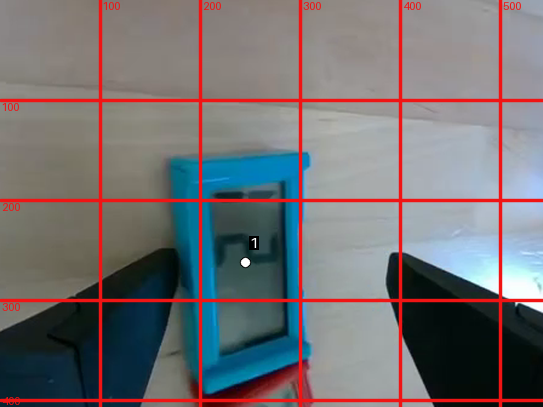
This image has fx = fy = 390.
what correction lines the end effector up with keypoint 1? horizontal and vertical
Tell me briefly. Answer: 0.9 centimetres left and 0.6 centimetres up.
